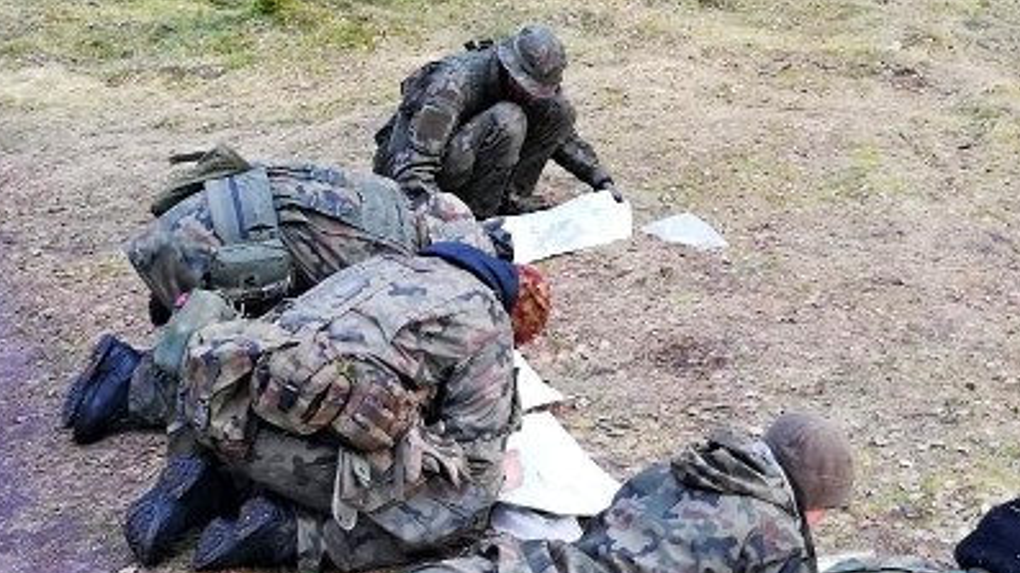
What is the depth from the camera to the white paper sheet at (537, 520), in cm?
499.2
